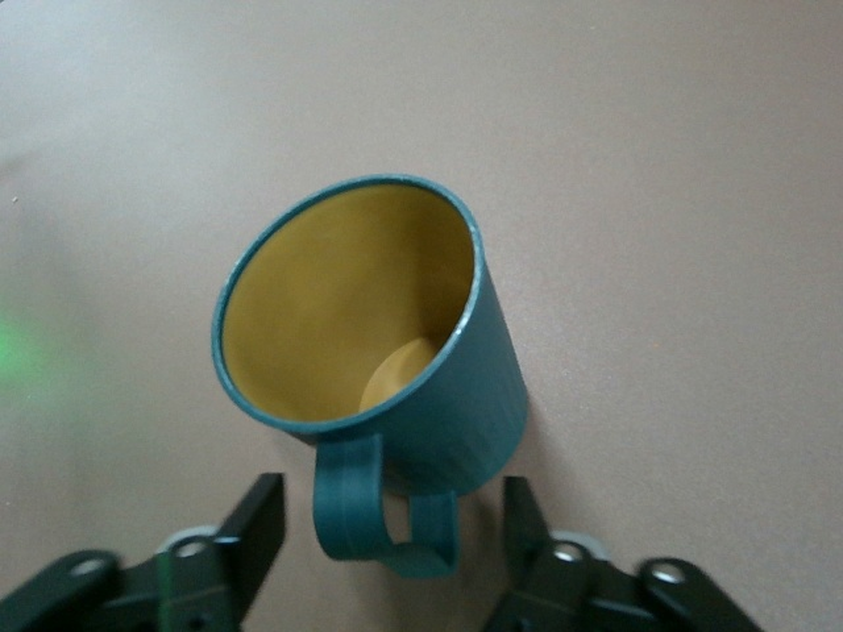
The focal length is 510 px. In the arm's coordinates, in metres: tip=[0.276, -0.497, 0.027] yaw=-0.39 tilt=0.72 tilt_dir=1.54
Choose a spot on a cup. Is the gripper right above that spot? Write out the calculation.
Cup: pixel (361, 341)
Going straight down, the gripper lands at: (393, 514)
Error right in the image ≈ -0.020 m
Error up in the image ≈ 0.075 m
Image right, in the arm's axes = (cos(yaw), sin(yaw)) = (cos(-0.39), sin(-0.39)) = (0.925, -0.380)
Image up, in the arm's axes = (-sin(yaw), cos(yaw)) = (0.380, 0.925)
Move = error right · image right + error up · image up = -0.020 · (0.925, -0.380) + 0.075 · (0.380, 0.925) = (0.010, 0.077) m
Target = tip + move = (0.276, -0.497) + (0.010, 0.077) = (0.286, -0.420) m
Distance to move = √(0.010² + 0.077²) = 0.078 m
Lined up (within 0.02 m)? 0.078 ≥ 0.02, so no
